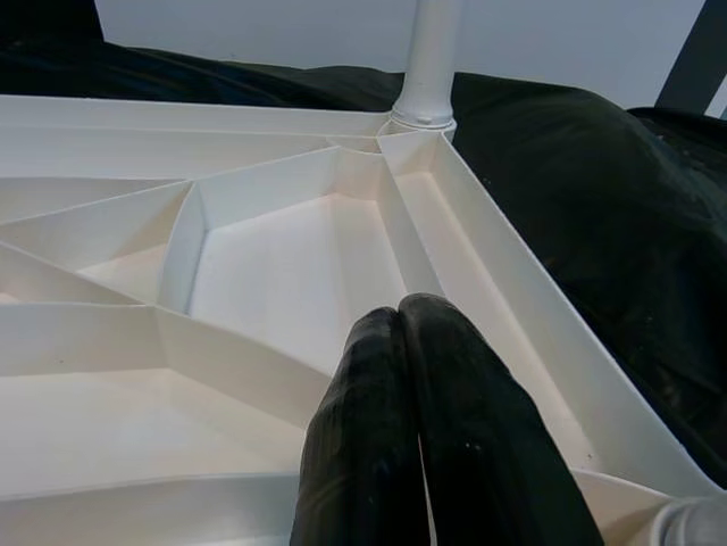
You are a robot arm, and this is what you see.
**Question:** Depth estimate for point (23, 280), please. I need it in cm. No need to be exact. Spell it out.
**Answer:** eighteen centimetres

**Question:** What distance separates point (292, 229) from the camera (cm)? No need to be exact. Spell it out.
**Answer:** twenty-five centimetres

**Question:** Is point (339, 146) nearer to the camera than point (252, 240), or the other way round?
**Answer:** point (252, 240)

**Question:** Would you say point (1, 291) is behind point (252, 234), depth-wise, from the camera's view? Return a boolean.
**Answer:** false

**Question:** Judging from the image, how far is point (23, 280) from point (252, 234) (cm)? No need to be exact. Spell it out.
**Answer:** ten centimetres

**Question:** Straight-line distance, point (1, 291) to point (292, 229) (cm)? No need to be exact. Spell it out.
**Answer:** thirteen centimetres

**Question:** How far apart are point (339, 146) and point (117, 216) in real space, point to point (cm)? No need to be exact. Spell it out.
**Answer:** thirteen centimetres

**Question:** Is point (117, 216) out past 9 centimetres from the camera? Return a boolean.
**Answer:** true

